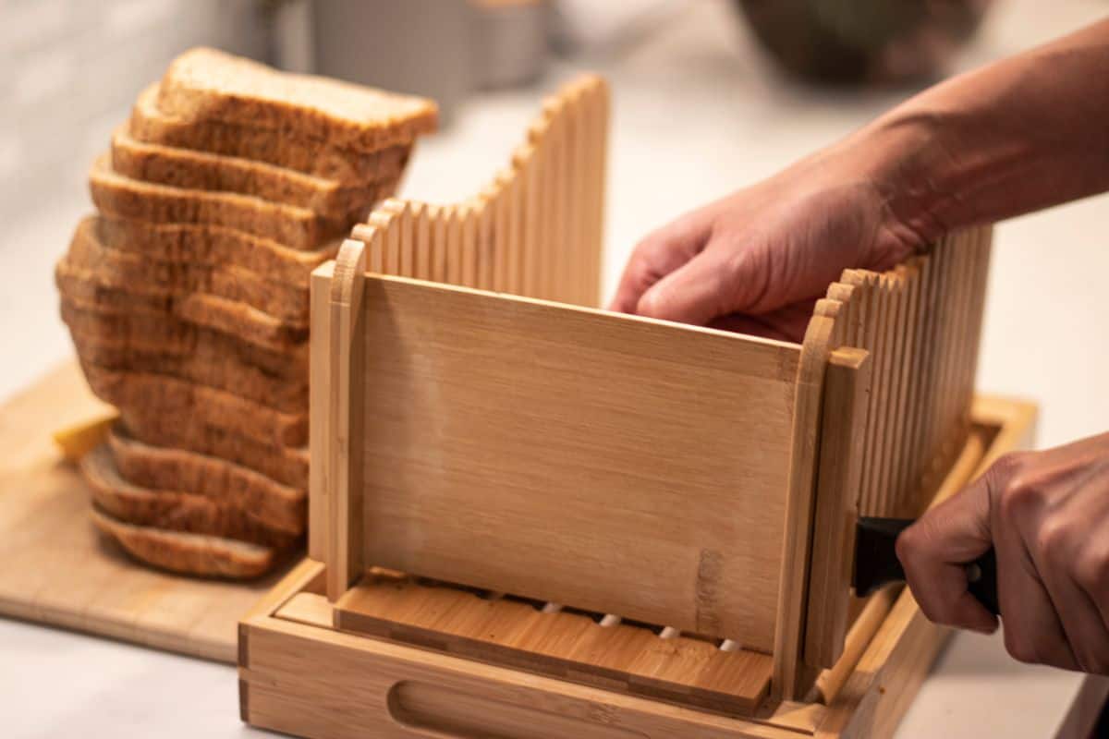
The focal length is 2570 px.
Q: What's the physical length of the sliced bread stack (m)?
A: 0.176
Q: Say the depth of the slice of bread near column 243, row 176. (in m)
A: 0.874
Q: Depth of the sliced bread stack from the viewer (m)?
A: 0.883
